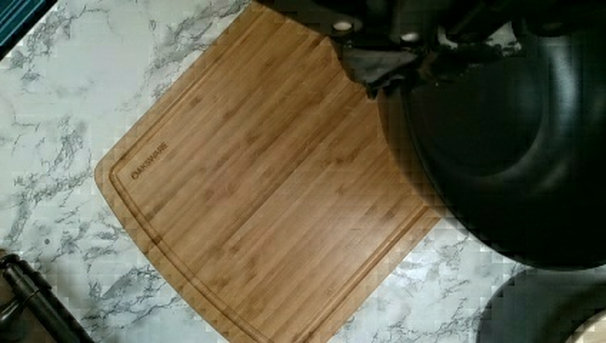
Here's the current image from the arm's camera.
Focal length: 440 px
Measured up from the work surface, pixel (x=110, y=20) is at 0 centimeters.
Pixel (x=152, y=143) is 2 centimeters above the work surface.
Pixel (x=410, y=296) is 0 centimeters above the work surface.
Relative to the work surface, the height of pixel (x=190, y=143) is 2 centimeters.
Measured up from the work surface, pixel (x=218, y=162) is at 2 centimeters.
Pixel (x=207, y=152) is 2 centimeters above the work surface.
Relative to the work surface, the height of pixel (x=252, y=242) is 2 centimeters.
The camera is 46 centimeters above the work surface.
